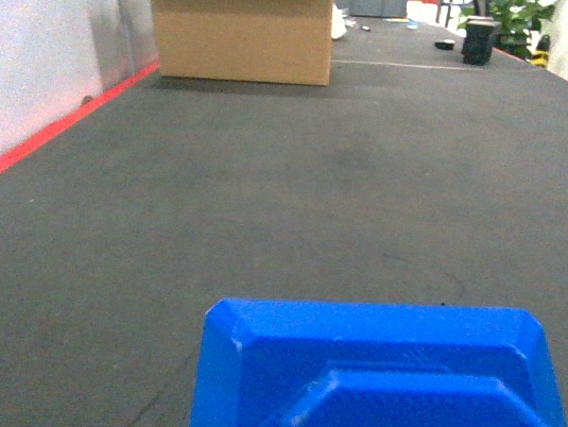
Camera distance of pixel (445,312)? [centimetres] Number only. 7.9
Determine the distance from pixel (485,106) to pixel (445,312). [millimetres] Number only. 1117
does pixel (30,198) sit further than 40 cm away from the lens Yes
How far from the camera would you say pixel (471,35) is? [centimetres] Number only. 148.1
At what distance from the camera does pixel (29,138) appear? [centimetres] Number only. 82.0
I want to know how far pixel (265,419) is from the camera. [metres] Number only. 0.063
